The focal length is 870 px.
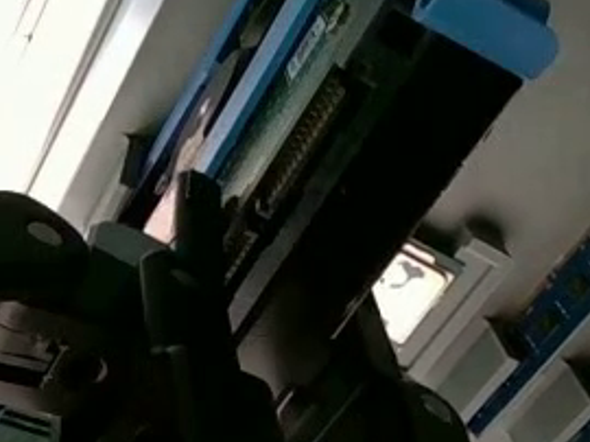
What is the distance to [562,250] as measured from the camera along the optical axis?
1.001ft

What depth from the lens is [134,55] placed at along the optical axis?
0.884 ft

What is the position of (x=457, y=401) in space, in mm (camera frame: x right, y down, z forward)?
(56, 63, 304)

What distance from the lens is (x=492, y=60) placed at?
0.115 meters

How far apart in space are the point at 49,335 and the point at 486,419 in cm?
21.9

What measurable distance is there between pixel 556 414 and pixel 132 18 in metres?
0.198

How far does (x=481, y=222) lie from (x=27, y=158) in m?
0.151

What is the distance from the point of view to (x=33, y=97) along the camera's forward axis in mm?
272

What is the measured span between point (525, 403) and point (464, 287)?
61mm

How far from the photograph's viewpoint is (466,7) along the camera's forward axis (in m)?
0.111

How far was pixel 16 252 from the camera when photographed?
0.104m

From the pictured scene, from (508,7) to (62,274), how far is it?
6.4cm

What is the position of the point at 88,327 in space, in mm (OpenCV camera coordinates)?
(-28, 14, 113)

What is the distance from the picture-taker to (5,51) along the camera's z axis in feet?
0.872

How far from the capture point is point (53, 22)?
264mm

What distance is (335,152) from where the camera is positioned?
0.123 m

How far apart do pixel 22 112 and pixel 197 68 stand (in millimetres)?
60

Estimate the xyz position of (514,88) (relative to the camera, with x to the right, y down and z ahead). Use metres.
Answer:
(0.028, -0.017, 0.118)
